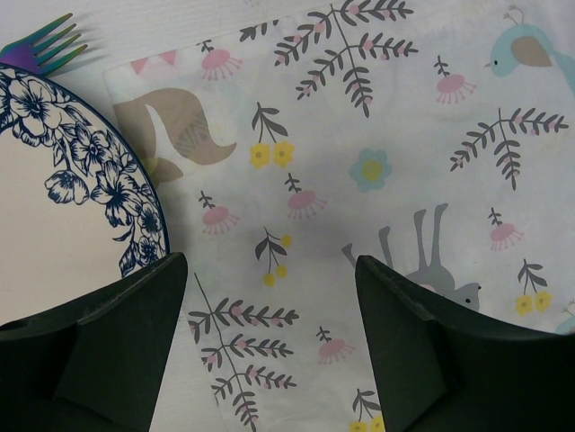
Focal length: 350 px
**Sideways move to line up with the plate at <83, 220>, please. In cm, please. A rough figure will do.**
My estimate is 12 centimeters to the left.

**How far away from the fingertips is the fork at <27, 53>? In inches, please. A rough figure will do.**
It's 8 inches.

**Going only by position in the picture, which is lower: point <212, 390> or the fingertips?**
In the picture, point <212, 390> appears lower than the fingertips.

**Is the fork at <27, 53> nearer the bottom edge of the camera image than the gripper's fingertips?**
No.

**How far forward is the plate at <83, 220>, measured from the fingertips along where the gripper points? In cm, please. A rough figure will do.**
6 centimeters from the fingertips.

